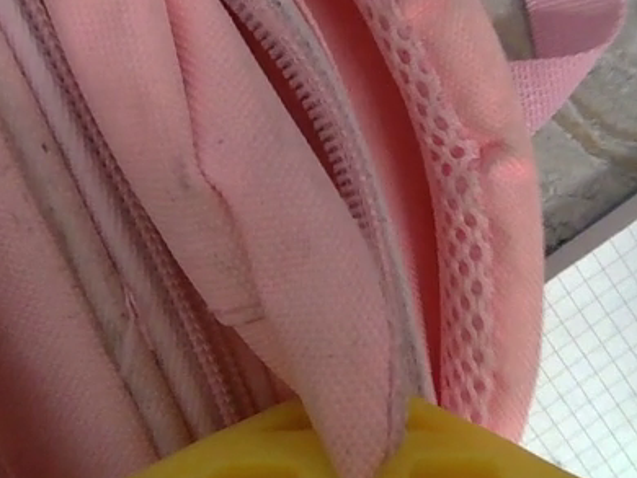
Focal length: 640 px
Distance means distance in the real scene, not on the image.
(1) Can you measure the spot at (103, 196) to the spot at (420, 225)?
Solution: 2 inches
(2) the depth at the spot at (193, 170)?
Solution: 3 inches
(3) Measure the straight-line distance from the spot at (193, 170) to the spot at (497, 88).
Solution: 2 inches
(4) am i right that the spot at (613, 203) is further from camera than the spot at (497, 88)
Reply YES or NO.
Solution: YES
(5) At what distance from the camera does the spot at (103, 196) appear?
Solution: 4 inches
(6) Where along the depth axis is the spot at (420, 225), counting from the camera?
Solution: 4 inches
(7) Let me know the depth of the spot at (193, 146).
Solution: 4 inches
